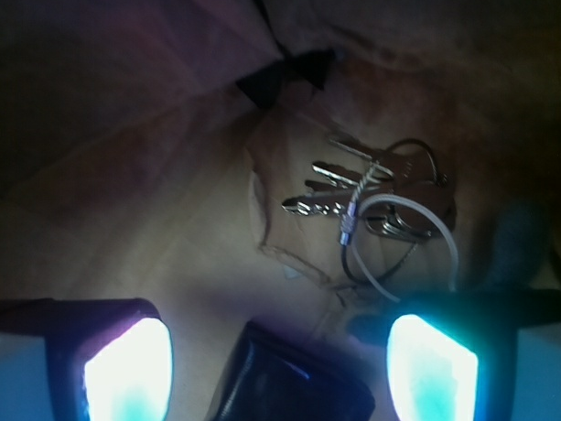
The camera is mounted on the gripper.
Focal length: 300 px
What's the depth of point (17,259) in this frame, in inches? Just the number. 3.8
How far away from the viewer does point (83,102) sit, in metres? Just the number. 0.065
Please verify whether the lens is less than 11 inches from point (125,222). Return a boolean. true
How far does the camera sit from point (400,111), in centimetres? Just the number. 11.1
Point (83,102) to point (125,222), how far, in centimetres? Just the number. 6.2
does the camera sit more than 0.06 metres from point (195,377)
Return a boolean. true
